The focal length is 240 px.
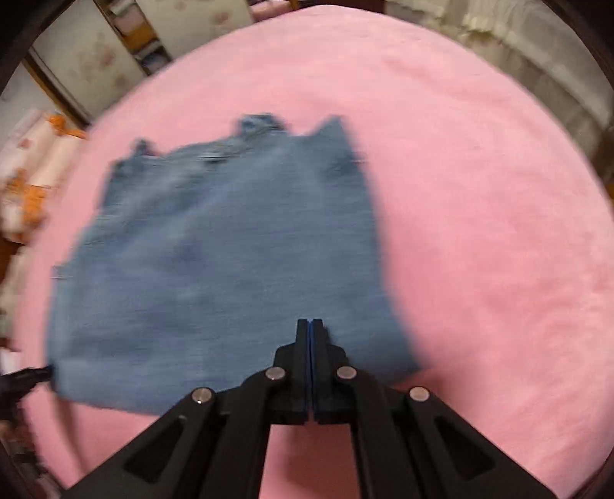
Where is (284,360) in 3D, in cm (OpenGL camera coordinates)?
(-0.9, -4.6, -9.0)

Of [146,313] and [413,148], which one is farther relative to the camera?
[413,148]

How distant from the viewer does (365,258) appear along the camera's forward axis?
0.163 meters

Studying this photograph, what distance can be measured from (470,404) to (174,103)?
28.43 inches

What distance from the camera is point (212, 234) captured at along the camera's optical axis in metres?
0.184

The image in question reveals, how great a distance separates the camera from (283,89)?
12.12 inches

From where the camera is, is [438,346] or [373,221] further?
[373,221]

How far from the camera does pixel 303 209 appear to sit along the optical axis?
18.4cm

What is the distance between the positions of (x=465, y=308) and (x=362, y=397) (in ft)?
0.412

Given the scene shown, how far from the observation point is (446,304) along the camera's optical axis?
0.146m

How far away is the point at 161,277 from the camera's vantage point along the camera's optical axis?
178mm

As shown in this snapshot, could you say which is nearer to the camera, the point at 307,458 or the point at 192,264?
the point at 307,458

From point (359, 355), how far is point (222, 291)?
0.351 feet

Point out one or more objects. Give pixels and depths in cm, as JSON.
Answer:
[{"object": "pink blanket", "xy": [481, 231], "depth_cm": 15.9}]

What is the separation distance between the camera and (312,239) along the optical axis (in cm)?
17.3

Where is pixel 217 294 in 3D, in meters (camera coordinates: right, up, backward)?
(-0.067, -0.033, -0.166)

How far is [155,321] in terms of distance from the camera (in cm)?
16.4

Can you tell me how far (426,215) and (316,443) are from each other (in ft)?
0.633
